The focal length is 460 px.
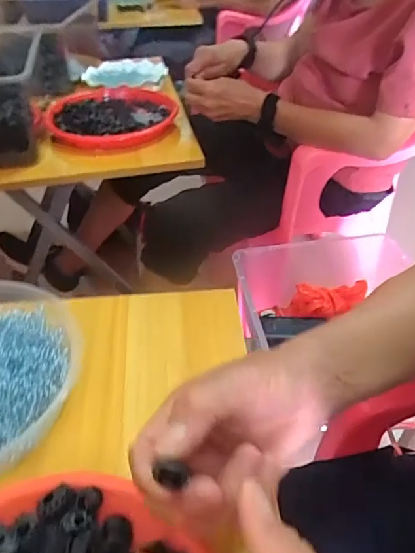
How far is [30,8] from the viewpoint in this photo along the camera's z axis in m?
1.19

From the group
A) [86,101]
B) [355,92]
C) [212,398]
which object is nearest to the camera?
[212,398]

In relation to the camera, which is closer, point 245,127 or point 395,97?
point 395,97

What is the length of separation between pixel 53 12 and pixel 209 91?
69.3 cm

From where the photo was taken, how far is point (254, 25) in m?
1.46

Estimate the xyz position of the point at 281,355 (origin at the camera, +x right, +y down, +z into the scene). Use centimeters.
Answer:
(4.6, 4.9, 28.4)

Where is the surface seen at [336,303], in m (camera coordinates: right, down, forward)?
(0.225, 0.047, 0.795)

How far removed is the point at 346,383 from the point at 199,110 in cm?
59.3

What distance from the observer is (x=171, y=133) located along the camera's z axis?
31.98 inches

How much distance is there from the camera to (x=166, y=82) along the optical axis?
0.97m

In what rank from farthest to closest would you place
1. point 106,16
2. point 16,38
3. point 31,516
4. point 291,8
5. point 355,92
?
point 106,16 → point 291,8 → point 16,38 → point 355,92 → point 31,516

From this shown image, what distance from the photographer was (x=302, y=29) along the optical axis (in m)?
0.89

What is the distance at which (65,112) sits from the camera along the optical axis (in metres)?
0.84

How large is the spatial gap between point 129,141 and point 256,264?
1.189 feet

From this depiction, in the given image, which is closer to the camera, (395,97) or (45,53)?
(395,97)

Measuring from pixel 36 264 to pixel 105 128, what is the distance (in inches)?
19.19

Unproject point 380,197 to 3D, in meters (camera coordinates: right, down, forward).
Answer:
(0.346, -0.158, 0.905)

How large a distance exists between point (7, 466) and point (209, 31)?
4.895 feet

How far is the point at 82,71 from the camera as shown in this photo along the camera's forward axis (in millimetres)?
1026

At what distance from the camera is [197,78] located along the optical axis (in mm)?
794

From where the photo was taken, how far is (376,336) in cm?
34.3

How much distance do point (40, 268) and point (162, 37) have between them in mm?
893
